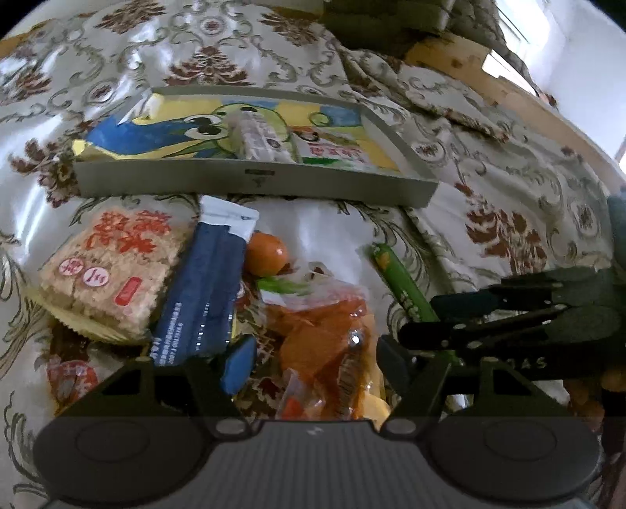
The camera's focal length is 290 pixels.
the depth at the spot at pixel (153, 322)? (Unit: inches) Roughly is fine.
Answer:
5 inches or so.
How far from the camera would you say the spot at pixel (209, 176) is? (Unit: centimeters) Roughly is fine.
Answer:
21 centimeters from the camera.
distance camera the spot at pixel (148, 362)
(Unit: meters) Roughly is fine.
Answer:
0.08 meters or so.
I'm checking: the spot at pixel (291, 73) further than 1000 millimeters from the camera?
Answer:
nope
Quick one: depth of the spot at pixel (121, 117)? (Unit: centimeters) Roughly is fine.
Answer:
It's about 25 centimeters away.
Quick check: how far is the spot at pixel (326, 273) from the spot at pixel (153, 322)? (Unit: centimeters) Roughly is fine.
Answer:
It's about 13 centimeters.
